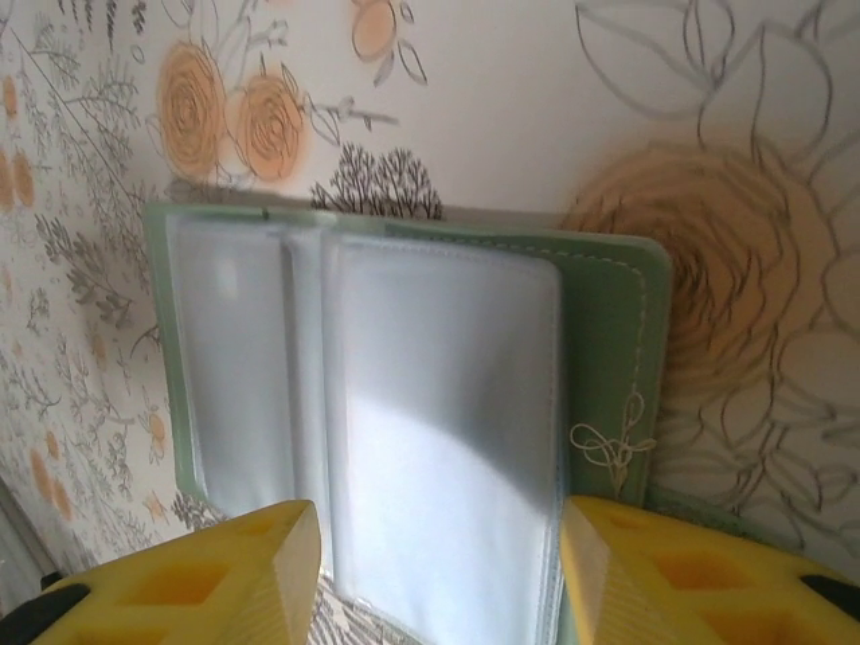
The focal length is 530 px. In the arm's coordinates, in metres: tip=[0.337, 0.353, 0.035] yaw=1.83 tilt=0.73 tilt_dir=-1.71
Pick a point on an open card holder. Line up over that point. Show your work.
Open card holder: at (417, 403)
Spot straight below the gripper: (488, 488)
Gap right in the image ≈ -0.017 m
Gap up in the image ≈ 0.015 m
Image right, in the arm's axes = (cos(yaw), sin(yaw)) = (cos(1.83), sin(1.83)) = (-0.256, 0.967)
Image up, in the arm's axes = (-sin(yaw), cos(yaw)) = (-0.967, -0.256)
Move = gap right × image right + gap up × image up = -0.017 × (-0.256, 0.967) + 0.015 × (-0.967, -0.256) = (-0.010, -0.020) m
Target = tip + move = (0.337, 0.353) + (-0.010, -0.020) = (0.327, 0.333) m
Distance to move = √((-0.010)² + (-0.020)²) = 0.022 m
Already lined up (within 0.02 m)? 0.022 ≥ 0.02, so no
